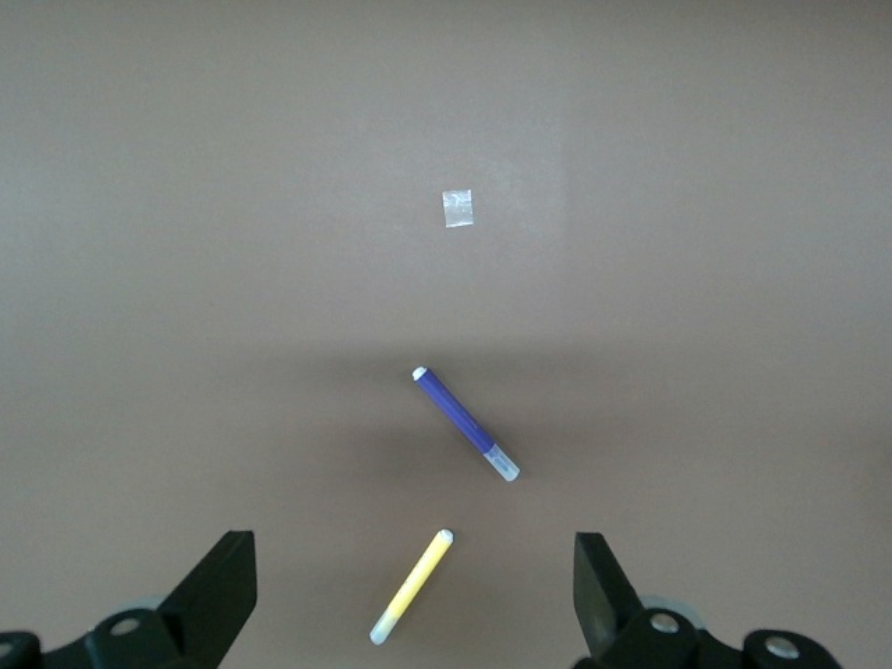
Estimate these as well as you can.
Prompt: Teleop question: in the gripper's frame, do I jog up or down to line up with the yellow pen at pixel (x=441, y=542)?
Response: Down

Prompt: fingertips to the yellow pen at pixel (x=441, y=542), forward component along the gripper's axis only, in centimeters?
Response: About 32.2 cm

